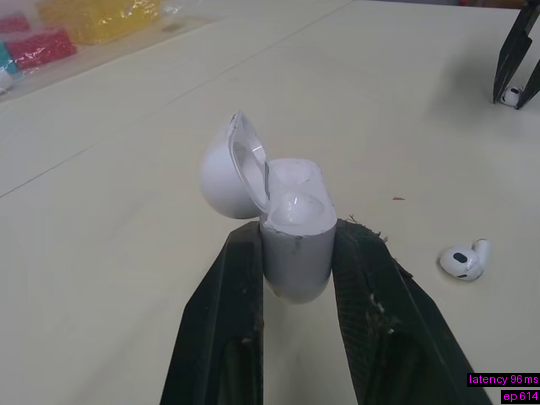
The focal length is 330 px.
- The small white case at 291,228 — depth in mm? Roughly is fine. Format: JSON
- {"value_mm": 80}
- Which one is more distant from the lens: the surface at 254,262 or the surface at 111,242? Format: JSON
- {"value": "surface at 111,242"}
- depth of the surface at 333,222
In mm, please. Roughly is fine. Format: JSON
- {"value_mm": 83}
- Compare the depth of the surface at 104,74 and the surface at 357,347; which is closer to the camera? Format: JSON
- {"value": "surface at 357,347"}
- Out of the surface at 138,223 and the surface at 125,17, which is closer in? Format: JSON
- {"value": "surface at 138,223"}
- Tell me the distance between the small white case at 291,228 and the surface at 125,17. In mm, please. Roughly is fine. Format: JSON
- {"value_mm": 513}
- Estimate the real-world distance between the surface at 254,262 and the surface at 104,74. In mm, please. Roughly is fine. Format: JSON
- {"value_mm": 410}
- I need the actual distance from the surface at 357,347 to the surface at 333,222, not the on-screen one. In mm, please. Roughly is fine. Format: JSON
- {"value_mm": 29}
